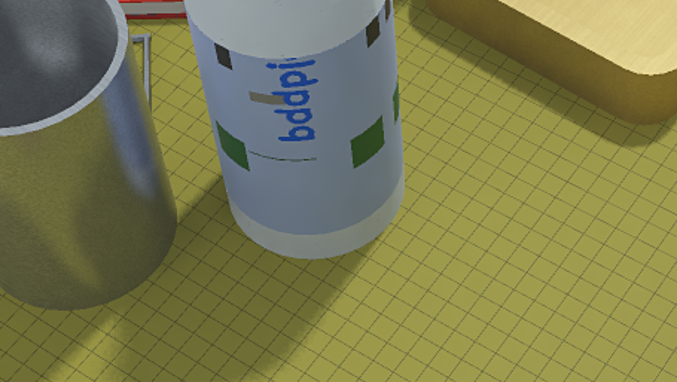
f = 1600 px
Along the camera's viewing axis, the hex key at <146, 63> is 24 in out.
Point <42, 76> has a depth from the camera of 22 in.
The estimated distance from the mug at <63, 174> to the hex key at <146, 63> is 5 in.
In camera coordinates, the mug at <63, 174> has a depth of 19 in.
The 3D distance between point <42, 76> and point <104, 379> comes to 4 in.
